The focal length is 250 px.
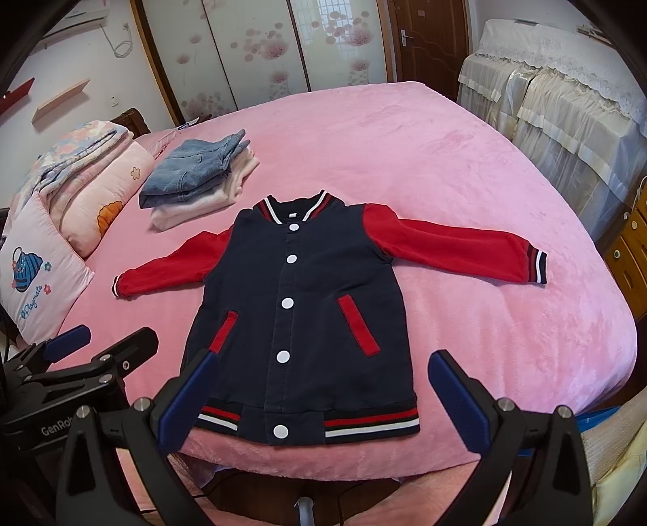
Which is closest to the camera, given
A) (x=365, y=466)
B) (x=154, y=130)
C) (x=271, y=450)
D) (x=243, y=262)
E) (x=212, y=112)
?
(x=365, y=466)

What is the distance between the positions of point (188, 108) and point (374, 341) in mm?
2723

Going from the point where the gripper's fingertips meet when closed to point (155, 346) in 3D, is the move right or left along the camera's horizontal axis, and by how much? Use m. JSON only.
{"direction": "left", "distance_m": 0.110}

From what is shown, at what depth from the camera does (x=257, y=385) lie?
27.4cm

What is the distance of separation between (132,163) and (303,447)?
1229 millimetres

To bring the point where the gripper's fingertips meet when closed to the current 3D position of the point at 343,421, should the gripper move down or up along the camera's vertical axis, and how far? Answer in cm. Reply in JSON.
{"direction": "down", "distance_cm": 11.9}

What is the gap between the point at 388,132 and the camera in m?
0.642

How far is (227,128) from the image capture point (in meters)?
1.058

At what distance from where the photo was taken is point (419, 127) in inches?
25.34

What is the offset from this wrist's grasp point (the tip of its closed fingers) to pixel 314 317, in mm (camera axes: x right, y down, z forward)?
(-14, 13, 185)

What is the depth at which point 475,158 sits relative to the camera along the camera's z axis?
0.487 metres

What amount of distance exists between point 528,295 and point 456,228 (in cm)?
16.3

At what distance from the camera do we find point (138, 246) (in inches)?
21.07

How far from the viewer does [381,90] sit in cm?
105.7

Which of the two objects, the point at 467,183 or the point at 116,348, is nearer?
the point at 116,348

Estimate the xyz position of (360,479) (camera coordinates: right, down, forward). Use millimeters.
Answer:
(42, 239, 222)

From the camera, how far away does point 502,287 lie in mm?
296

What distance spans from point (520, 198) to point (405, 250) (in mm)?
327

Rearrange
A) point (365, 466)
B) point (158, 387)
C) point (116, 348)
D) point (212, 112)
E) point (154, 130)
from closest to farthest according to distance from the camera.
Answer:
point (116, 348), point (365, 466), point (158, 387), point (154, 130), point (212, 112)

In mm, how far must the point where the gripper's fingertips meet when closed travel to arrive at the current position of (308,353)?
167

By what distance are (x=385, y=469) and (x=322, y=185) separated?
520 mm

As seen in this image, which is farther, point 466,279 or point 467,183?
point 467,183

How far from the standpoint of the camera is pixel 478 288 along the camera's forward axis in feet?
0.994

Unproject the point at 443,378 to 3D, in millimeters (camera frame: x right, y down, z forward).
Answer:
(52, 43, 93)

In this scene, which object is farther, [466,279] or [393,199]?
[393,199]

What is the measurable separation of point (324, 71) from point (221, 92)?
0.967 metres

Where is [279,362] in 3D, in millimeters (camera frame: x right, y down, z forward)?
(-55, 102, 286)
